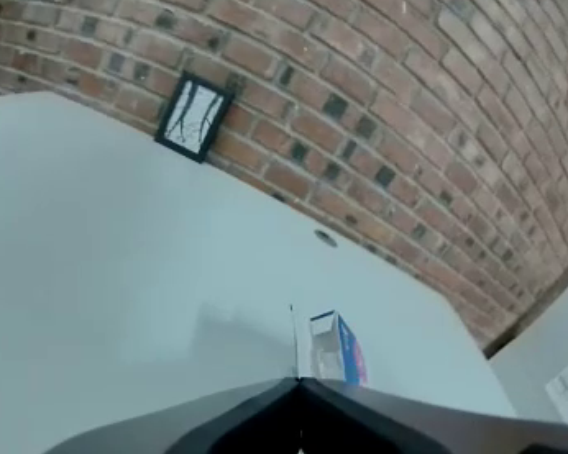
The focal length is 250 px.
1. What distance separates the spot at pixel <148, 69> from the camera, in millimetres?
Roughly 443 millimetres from the viewpoint.
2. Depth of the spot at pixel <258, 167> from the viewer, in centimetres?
Roughly 54.4 centimetres.
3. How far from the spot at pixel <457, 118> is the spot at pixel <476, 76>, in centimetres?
My estimate is 11.3 centimetres.
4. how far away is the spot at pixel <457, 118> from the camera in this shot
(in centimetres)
Looks like 48.4 centimetres.
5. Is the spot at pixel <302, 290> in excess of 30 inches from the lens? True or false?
false
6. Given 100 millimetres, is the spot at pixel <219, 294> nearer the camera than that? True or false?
false
